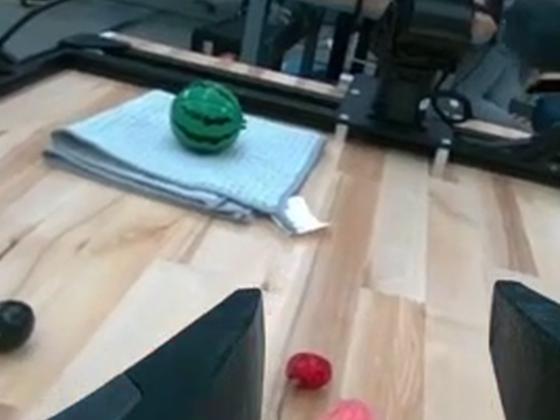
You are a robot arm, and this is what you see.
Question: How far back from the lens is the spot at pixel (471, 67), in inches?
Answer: 26.4 inches.

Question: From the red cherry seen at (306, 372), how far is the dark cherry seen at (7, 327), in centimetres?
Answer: Estimated: 14.5 centimetres.

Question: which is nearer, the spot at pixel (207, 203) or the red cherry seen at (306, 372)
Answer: The red cherry seen at (306, 372), by the look of it.

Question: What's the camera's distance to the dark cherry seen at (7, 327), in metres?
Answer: 0.327 metres or so.

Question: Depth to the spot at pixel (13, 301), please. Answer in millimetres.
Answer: Roughly 335 millimetres.

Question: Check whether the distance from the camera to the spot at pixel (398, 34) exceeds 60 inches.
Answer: No.

